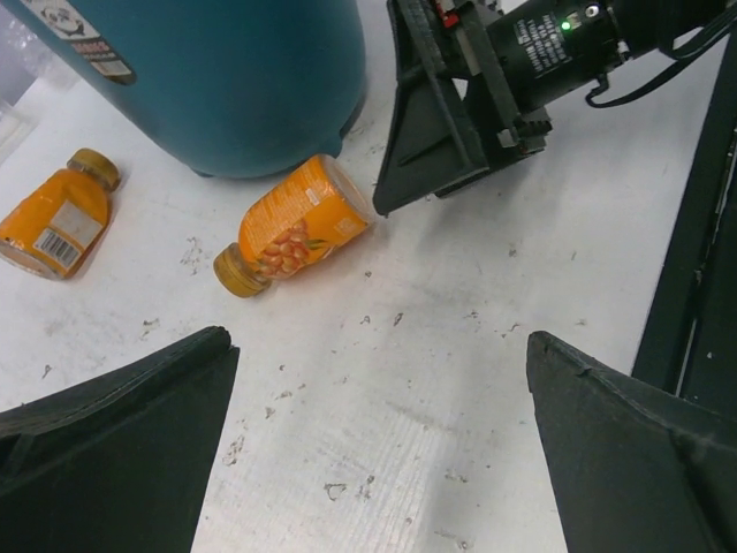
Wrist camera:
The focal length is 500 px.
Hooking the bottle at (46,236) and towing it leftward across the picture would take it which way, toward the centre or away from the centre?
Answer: away from the centre
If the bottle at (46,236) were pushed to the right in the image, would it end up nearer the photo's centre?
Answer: yes
